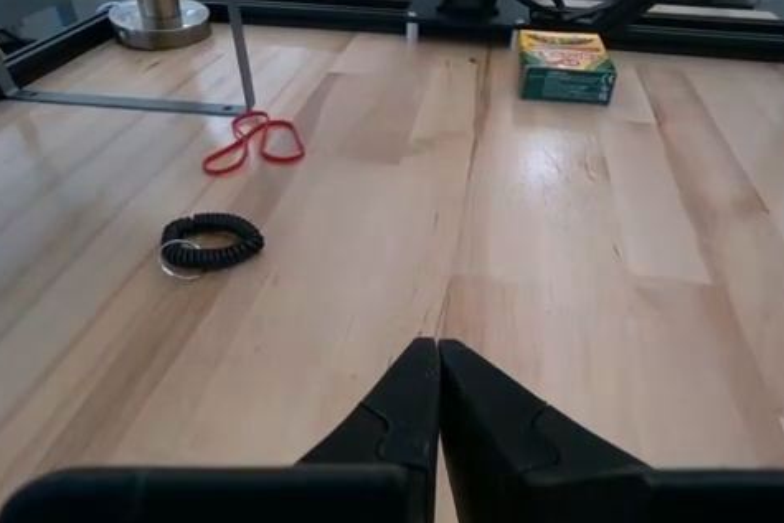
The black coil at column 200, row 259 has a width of 5.2 centimeters.
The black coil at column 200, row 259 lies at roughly 27.3 centimeters from the camera.
